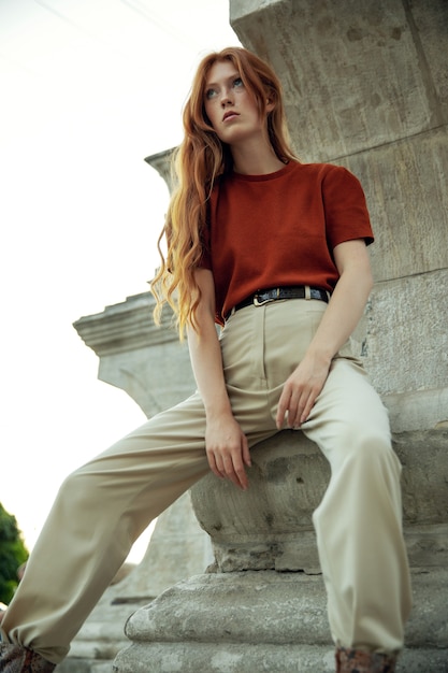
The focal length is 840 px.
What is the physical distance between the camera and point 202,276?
226 centimetres

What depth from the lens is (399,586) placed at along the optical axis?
1.50 m

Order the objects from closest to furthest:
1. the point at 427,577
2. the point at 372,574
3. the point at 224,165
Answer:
the point at 372,574 < the point at 427,577 < the point at 224,165

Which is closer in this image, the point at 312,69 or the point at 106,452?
the point at 106,452

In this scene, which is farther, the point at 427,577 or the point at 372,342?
the point at 372,342

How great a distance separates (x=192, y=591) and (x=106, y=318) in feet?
8.19

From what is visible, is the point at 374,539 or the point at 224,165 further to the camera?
the point at 224,165

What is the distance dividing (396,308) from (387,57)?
2.46ft

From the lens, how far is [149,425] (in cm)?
209

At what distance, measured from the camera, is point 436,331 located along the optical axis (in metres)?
2.51

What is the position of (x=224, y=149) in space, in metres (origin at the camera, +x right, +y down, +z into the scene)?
(0.00, -0.54, 2.43)

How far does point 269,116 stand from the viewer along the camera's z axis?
2455 mm

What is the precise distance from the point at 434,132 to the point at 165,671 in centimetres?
171

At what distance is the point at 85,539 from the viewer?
1.95m

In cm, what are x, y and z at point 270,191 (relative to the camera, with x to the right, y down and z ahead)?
(12, -39, 228)

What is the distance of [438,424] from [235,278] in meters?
0.63

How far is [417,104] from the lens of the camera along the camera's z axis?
2.55 metres

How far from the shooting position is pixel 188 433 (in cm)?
207

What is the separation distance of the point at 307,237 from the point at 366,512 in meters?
0.83

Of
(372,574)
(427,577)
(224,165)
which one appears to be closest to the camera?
(372,574)

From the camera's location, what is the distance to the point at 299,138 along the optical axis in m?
2.74

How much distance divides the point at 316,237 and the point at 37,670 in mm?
1216

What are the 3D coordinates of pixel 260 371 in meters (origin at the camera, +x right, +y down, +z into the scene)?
(0.09, 0.09, 2.07)
